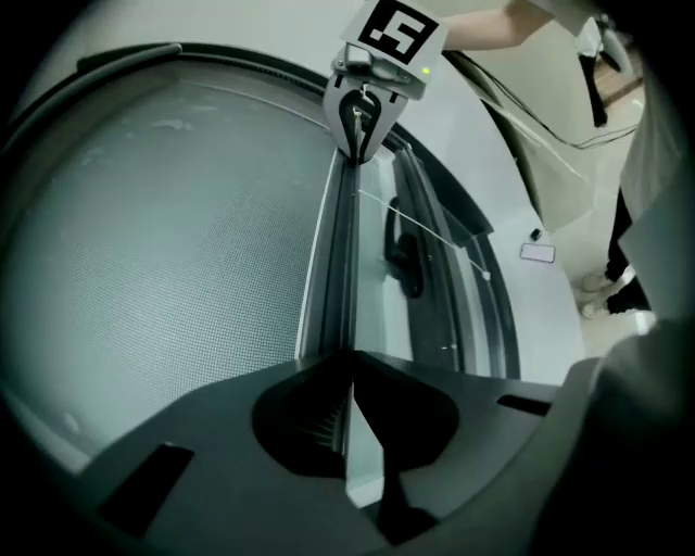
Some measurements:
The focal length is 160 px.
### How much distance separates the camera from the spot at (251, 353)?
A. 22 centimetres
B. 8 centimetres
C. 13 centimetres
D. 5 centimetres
C

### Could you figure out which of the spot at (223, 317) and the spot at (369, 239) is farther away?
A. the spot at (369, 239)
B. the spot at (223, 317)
A

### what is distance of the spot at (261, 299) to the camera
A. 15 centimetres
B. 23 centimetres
A

